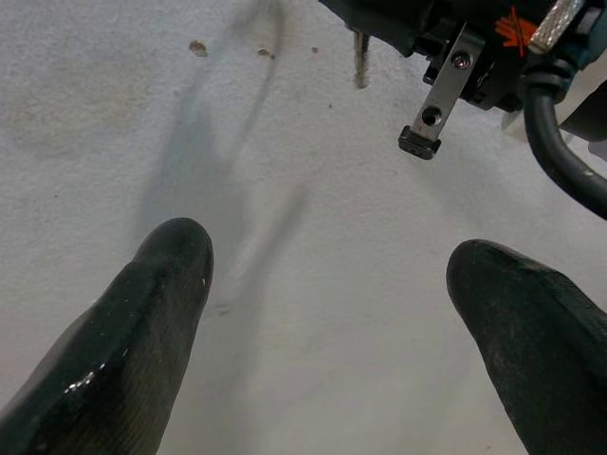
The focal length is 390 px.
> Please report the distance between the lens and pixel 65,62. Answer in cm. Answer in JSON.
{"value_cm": 17.6}
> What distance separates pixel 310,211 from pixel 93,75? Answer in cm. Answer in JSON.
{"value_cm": 14.6}
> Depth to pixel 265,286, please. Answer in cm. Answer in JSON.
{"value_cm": 28.9}
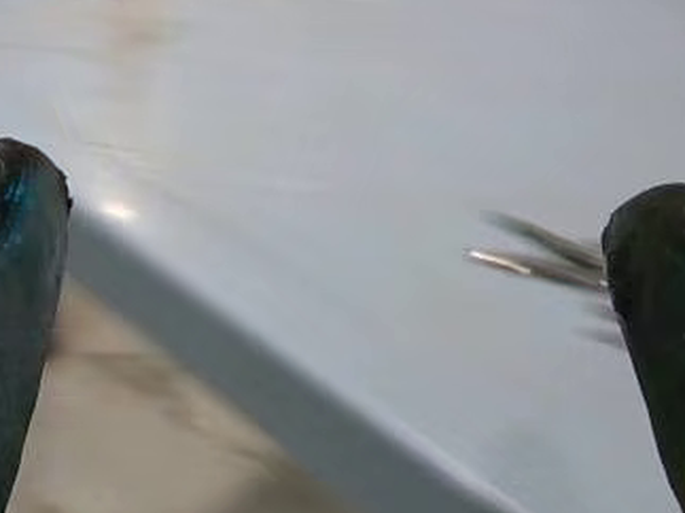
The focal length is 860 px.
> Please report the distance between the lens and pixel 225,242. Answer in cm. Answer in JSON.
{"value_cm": 29.8}
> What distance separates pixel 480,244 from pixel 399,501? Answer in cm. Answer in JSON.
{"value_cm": 11.1}
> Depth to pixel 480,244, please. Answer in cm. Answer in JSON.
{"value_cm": 31.5}
